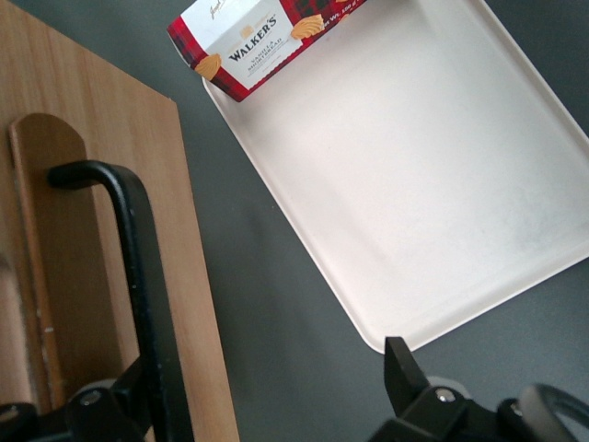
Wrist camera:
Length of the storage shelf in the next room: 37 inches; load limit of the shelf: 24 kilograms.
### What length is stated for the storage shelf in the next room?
The stated length of the storage shelf is 37 inches.

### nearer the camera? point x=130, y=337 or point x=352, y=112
Point x=130, y=337

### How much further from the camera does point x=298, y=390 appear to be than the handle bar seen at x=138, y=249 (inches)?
10.9 in

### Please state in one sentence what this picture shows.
The picture shows a pale tray and a red tartan box on a dark grey surface, beside a wooden panel with a black handle, with parts of a black gripper at the lower edge.

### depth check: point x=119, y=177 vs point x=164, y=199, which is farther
Point x=164, y=199

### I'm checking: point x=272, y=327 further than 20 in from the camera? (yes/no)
No

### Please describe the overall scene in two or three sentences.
A light-coloured tray with rounded corners rests on a dark grey surface, and a box with a tartan pattern lies at its upper left edge. On the left is a light brown wooden panel with a black handle. Black mechanical parts, apparently belonging to a gripper, are visible along the bottom of the view.

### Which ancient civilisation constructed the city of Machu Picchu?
The Inca civilisation

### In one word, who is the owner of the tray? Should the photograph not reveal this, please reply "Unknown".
Unknown

